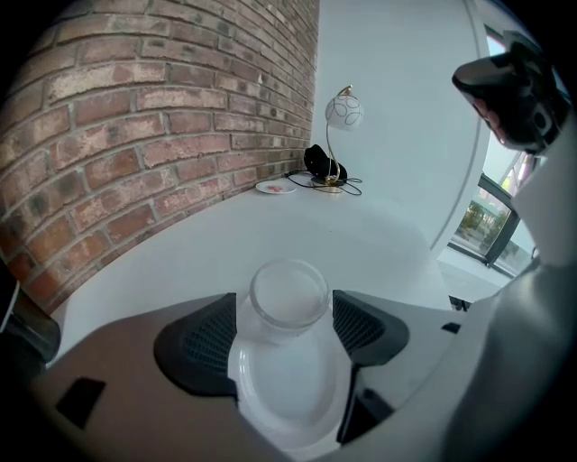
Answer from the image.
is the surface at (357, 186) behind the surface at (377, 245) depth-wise Yes
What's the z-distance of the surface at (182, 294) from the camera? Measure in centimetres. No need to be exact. Approximately 15cm
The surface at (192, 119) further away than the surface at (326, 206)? No
